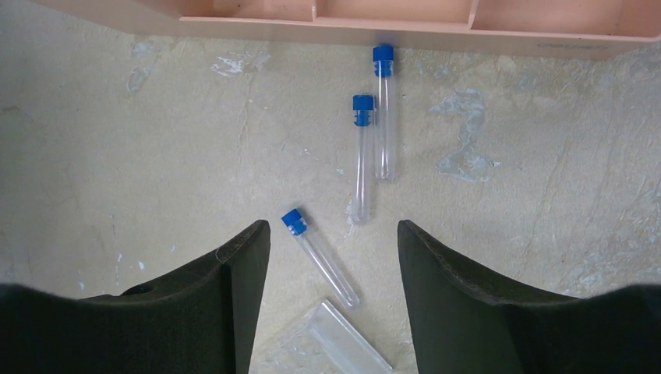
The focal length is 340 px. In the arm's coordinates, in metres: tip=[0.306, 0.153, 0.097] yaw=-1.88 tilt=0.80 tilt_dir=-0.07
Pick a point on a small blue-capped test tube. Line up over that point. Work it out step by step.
Small blue-capped test tube: pixel (363, 100)
Spot straight below the gripper: (363, 199)
Error right in the image ≈ 0.001 m
Error up in the image ≈ 0.064 m
Image right, in the arm's axes = (cos(yaw), sin(yaw)) = (cos(-1.88), sin(-1.88)) = (-0.304, -0.953)
Image up, in the arm's axes = (-sin(yaw), cos(yaw)) = (0.953, -0.304)
Move = error right * image right + error up * image up = 0.001 * (-0.304, -0.953) + 0.064 * (0.953, -0.304) = (0.061, -0.020) m
New position = tip + move = (0.306, 0.153) + (0.061, -0.020) = (0.367, 0.133) m
Length of the move = sqrt(0.061^2 + (-0.020)^2) = 0.064 m
Lined up already (within 0.02 m)? 0.064 >= 0.02, so no
